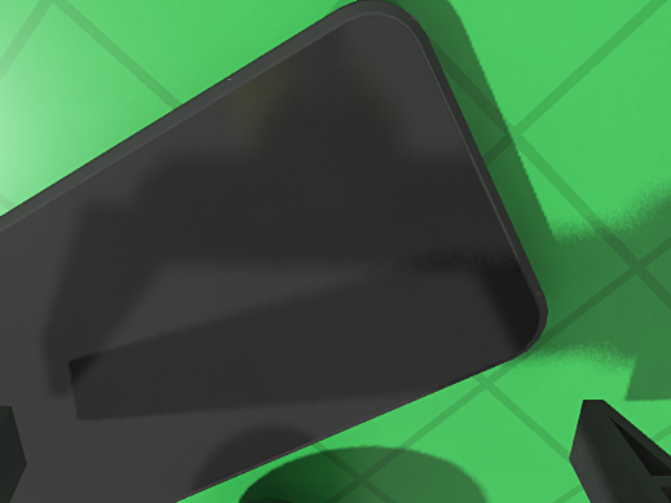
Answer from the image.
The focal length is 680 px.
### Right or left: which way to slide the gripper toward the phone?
Left.

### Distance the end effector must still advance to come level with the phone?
About 1.1 centimetres.

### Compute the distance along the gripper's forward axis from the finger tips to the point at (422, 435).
About 1.6 centimetres.

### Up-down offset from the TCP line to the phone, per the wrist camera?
Up 2.4 centimetres.

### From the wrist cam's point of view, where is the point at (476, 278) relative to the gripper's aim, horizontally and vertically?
Right 3.2 centimetres; up 2.8 centimetres.

